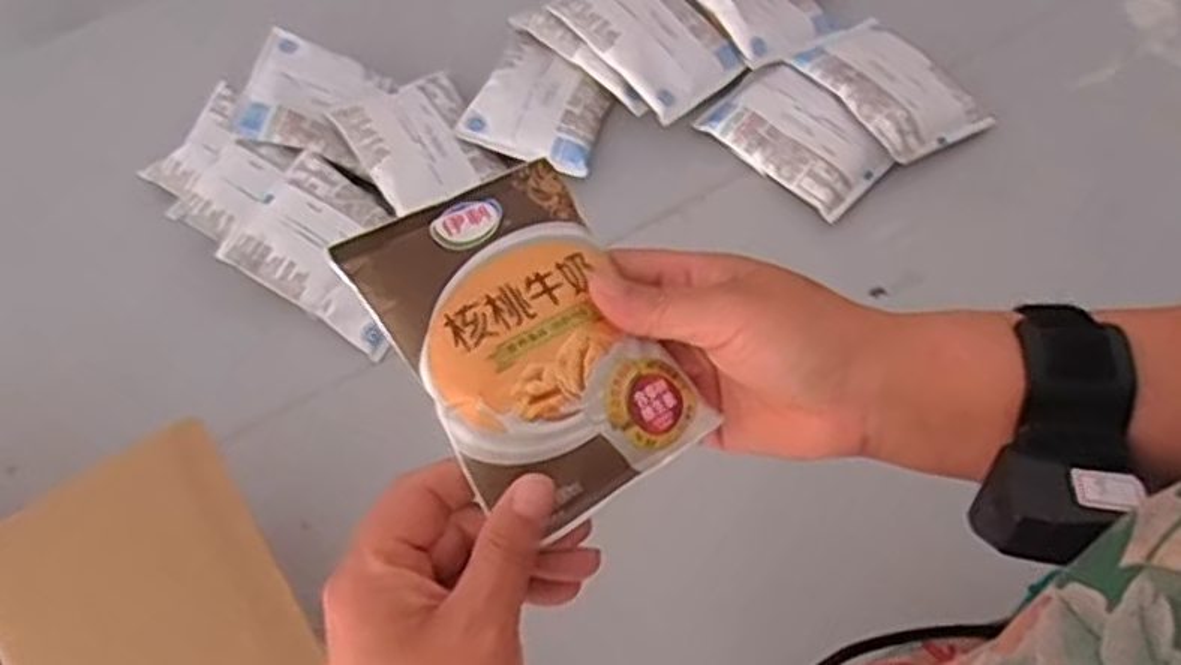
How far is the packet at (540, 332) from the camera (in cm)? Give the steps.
Edges: (430, 205), (619, 491)
Physical span ≈ 12.6 cm
Span in the image = √((619 − 430)² + (491 − 205)²) = 343 px
Focal length ≈ 970 px
Distance from the camera = focal length × physical span / span in the image = 970 × 12.6 / 343 = 35.6 cm
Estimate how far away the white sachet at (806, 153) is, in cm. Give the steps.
Edges: (733, 89), (871, 187)
Physical span ≈ 12.2 cm
Span in the image = √((871 − 733)² + (187 − 89)²) = 169 px
Distance from the camera = focal length × physical span / span in the image = 970 × 12.2 / 169 = 70.0 cm
